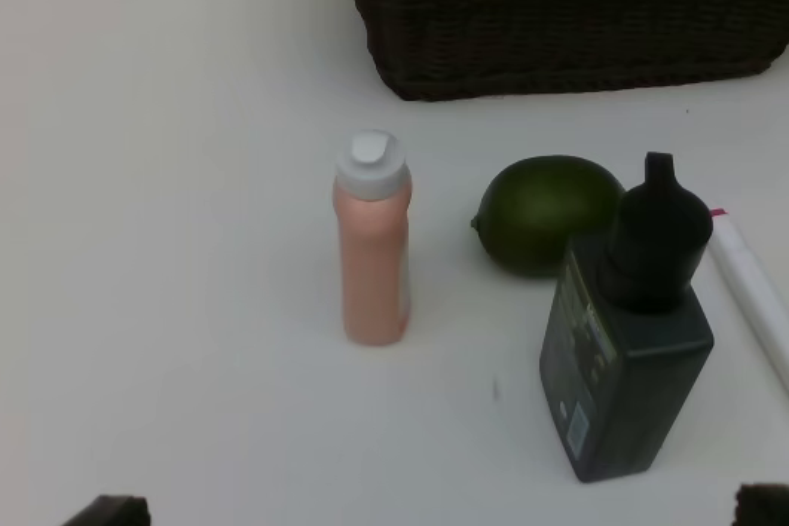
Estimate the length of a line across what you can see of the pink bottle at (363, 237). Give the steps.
True size ~ 2.7 cm
Edges: (341, 237), (406, 237)
Size in pixels = 406 - 341 = 65 px
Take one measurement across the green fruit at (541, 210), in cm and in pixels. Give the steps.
True size ~ 6.6 cm
Edges: (492, 257), (591, 164)
Size in pixels = sqrt((591 - 492)**2 + (257 - 164)**2) = 136 px
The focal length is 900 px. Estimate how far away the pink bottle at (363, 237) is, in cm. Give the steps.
Distance = focal length * true size / size in pixels = 900 * 2.7 / 65 = 37.4 cm
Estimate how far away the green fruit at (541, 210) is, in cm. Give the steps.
Distance = focal length * true size / size in pixels = 900 * 6.6 / 136 = 43.7 cm
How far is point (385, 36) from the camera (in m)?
0.502
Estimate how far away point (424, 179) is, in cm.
50.6
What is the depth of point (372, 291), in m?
0.401
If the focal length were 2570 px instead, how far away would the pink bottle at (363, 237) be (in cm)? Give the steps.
Distance = focal length * true size / size in pixels = 2570 * 2.7 / 65 = 106.8 cm
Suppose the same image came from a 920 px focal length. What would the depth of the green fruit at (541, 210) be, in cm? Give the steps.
Distance = focal length * true size / size in pixels = 920 * 6.6 / 136 = 44.6 cm
